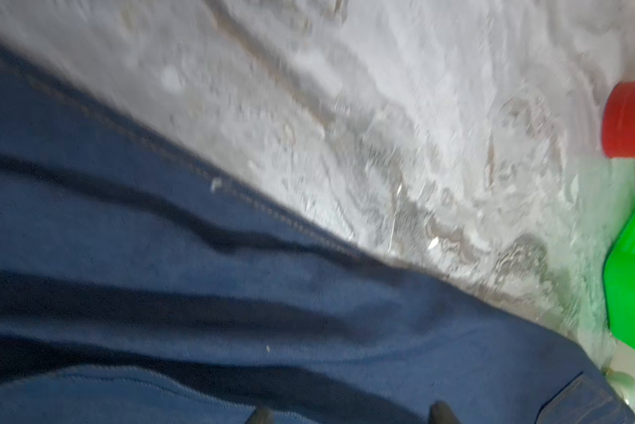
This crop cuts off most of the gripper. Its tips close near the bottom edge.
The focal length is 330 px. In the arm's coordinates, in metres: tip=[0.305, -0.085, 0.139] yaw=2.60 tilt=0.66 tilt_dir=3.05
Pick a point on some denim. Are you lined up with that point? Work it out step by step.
Denim: at (118, 303)
Going straight down, the gripper lands at: (235, 291)
Offset right in the image ~ -0.055 m
Offset up in the image ~ 0.006 m, ignoring height (the point only appears below the landing spot because of the viewpoint)
Image right, in the arm's axes = (cos(yaw), sin(yaw)) = (cos(2.60), sin(2.60)) = (-0.857, 0.516)
Image up, in the arm's axes = (-sin(yaw), cos(yaw)) = (-0.516, -0.857)
Move = offset right * image right + offset up * image up = -0.055 * (-0.857, 0.516) + 0.006 * (-0.516, -0.857) = (0.044, -0.034) m
New position = tip + move = (0.305, -0.085) + (0.044, -0.034) = (0.349, -0.119) m
Distance to move = sqrt(0.044**2 + (-0.034)**2) = 0.056 m
Lined up (within 0.02 m)? 0.056 >= 0.02, so no
